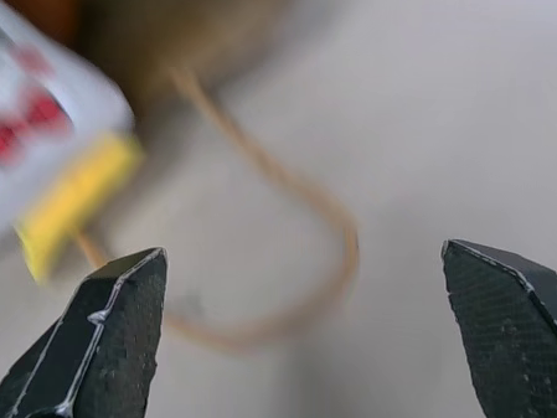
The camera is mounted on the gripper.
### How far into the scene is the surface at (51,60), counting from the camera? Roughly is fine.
~16cm.

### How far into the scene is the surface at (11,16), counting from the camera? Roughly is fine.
~16cm.

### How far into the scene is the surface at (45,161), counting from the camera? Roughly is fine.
~15cm.

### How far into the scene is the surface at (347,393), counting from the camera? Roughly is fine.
~13cm.

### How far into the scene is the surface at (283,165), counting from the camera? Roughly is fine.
~17cm.

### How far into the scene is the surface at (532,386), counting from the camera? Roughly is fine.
~7cm.

